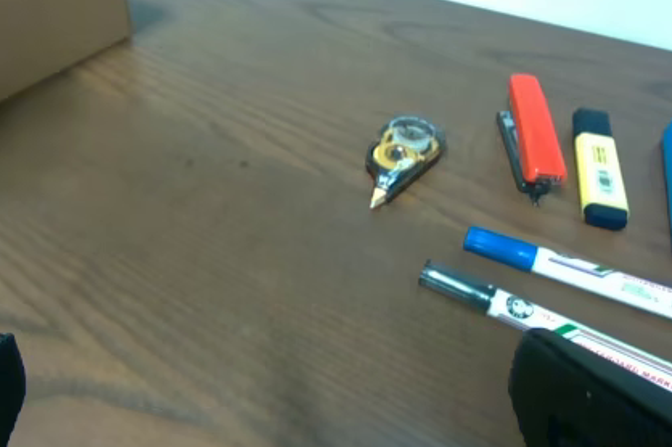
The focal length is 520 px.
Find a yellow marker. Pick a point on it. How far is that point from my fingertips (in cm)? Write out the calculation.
Where the fingertips would meet: at (259, 371), depth ≈ 9.5 cm
Yellow marker: at (603, 192), depth ≈ 32.9 cm
Forward = object depth - fingertip depth = 32.9 - 9.5 = 23.4 cm
Right of the fingertips ≈ 21.8 cm
Down from the fingertips ≈ -2.7 cm
Total distance = sqrt(forward^2 + right^2 + down^2) = sqrt(23.4^2 + 21.8^2 + (-2.7)^2) = 32.1 cm
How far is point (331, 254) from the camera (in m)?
0.308
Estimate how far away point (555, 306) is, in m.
0.281
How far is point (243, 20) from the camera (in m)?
0.546
